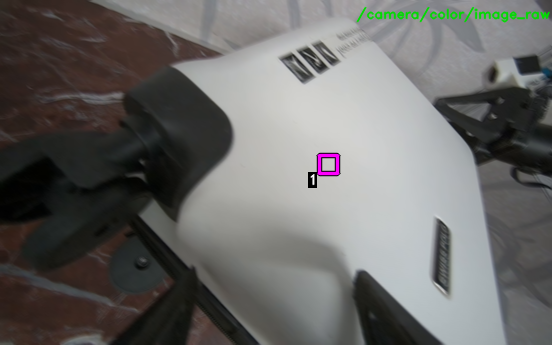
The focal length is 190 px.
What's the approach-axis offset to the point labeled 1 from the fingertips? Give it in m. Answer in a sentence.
It's 0.056m.

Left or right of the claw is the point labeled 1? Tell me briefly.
Confirmed: right.

